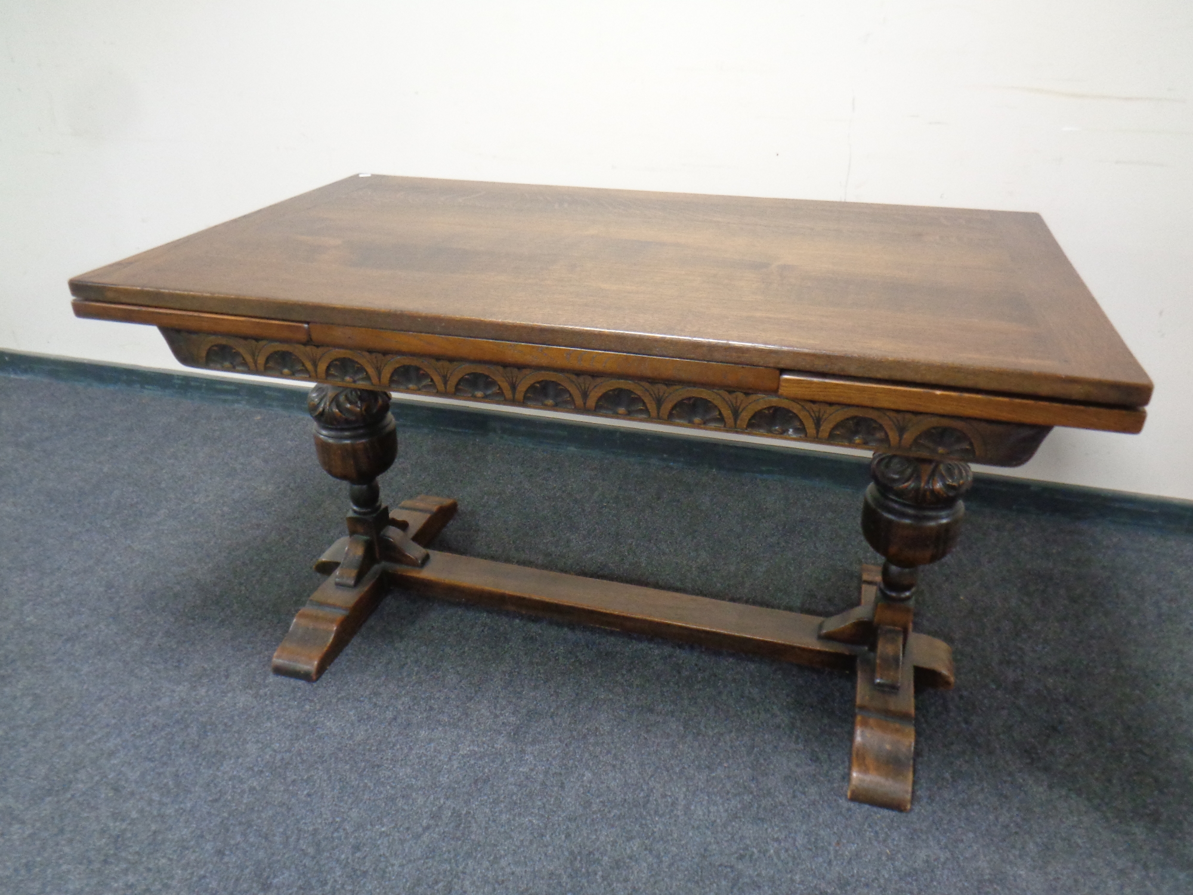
- If you measured the wooden table top located at x=663, y=284 with a tape, what would you get along its longest side?
[A] 0.5 m
[B] 2.2 m
[C] 1.4 m
[D] 0.8 m
- C
- How far is the wooden table top located at x=663, y=284 located from the bulbous carved leg located at x=885, y=664?
[A] 1.1 m
[B] 0.6 m
- B
- Need depth of the wooden table top located at x=663, y=284 from the camera.
[A] 1.0 m
[B] 0.6 m
[C] 1.4 m
- C
- With the gripper opened to 0.2 m, will the bulbous carved leg located at x=885, y=664 fit between the fingers?
[A] No
[B] Yes
- B
